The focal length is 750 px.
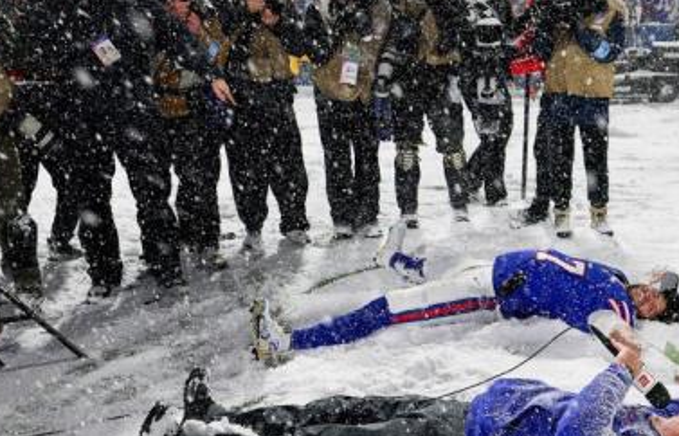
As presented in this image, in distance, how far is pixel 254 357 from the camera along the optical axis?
3.82 metres

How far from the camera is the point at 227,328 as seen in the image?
4.23m

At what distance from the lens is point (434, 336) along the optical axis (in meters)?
4.04

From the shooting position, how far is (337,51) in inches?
209

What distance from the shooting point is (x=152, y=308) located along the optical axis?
450cm

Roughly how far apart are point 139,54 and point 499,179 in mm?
3396

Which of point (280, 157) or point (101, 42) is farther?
point (280, 157)

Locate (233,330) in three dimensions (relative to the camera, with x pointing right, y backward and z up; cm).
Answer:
(-61, -421, -64)

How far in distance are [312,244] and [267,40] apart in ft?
5.06

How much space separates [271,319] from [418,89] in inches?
98.0

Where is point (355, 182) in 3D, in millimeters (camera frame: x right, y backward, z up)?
(114, -5741, 268)

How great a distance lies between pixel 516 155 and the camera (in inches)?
353

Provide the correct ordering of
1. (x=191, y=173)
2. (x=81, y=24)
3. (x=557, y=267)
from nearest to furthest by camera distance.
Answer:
(x=557, y=267), (x=81, y=24), (x=191, y=173)

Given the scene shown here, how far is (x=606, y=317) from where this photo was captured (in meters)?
2.75

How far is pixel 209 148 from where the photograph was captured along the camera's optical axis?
518cm

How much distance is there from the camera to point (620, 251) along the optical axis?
5359 millimetres

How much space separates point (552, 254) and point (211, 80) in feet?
7.41

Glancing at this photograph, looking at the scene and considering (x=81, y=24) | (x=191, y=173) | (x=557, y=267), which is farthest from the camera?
(x=191, y=173)

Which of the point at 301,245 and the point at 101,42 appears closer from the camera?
the point at 101,42

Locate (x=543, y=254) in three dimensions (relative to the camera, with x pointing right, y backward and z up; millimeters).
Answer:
(928, -3571, -170)

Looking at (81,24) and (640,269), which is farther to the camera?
(640,269)

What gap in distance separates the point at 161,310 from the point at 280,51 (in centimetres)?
196

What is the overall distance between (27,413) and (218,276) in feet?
6.19
